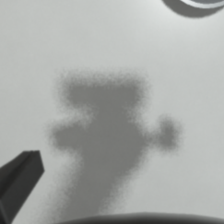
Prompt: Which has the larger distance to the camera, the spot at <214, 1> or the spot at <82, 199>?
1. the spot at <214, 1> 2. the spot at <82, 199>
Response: 2. the spot at <82, 199>

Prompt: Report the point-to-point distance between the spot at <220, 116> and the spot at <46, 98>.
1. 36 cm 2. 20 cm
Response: 2. 20 cm

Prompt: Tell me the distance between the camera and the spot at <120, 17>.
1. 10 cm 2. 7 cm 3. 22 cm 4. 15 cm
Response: 3. 22 cm

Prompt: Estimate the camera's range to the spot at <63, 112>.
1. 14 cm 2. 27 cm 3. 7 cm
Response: 2. 27 cm

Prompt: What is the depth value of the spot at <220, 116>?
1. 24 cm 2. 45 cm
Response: 1. 24 cm

